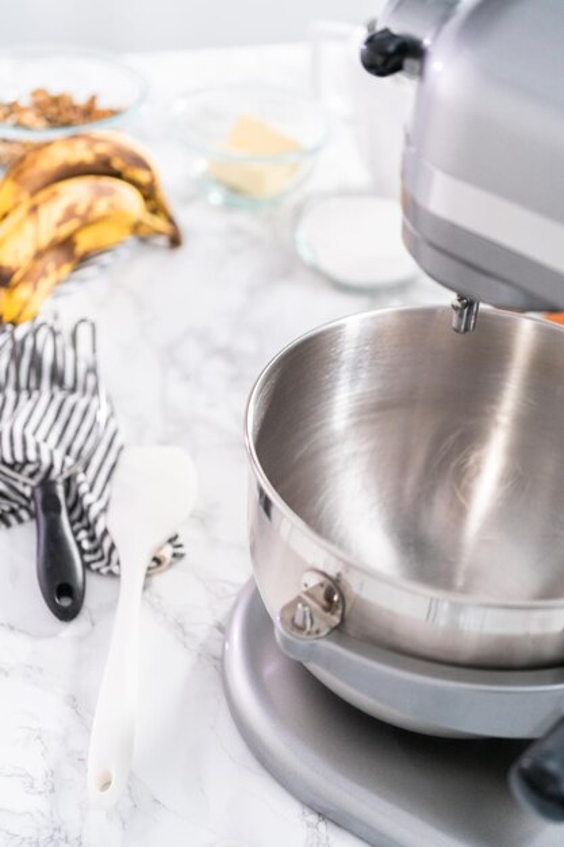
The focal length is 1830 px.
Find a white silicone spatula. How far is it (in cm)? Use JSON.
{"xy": [137, 541], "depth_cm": 126.8}
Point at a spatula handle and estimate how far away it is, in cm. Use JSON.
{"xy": [118, 701], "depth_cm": 115.1}
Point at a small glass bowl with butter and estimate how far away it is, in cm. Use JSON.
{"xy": [249, 141], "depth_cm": 173.5}
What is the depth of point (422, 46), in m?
1.053
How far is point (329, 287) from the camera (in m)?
1.630
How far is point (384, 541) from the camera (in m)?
1.277
